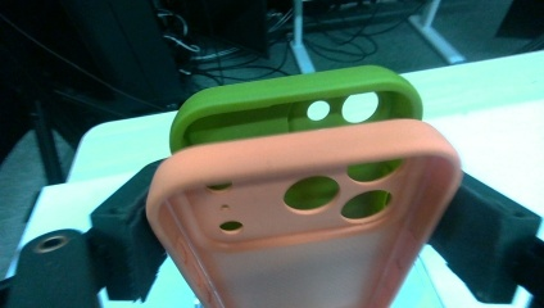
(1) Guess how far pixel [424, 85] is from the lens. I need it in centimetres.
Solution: The distance from the camera to pixel [424, 85] is 34.3 centimetres.
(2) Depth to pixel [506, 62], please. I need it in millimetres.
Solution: The range from the camera to pixel [506, 62] is 358 millimetres.
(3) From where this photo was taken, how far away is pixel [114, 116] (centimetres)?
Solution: Pixel [114, 116] lies at roughly 114.4 centimetres from the camera.
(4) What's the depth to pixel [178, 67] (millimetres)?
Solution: Looking through the camera, pixel [178, 67] is about 1293 millimetres away.
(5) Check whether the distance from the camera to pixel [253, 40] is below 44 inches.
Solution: No
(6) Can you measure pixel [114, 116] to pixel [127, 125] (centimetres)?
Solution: The actual distance between pixel [114, 116] and pixel [127, 125] is close to 95.4 centimetres.
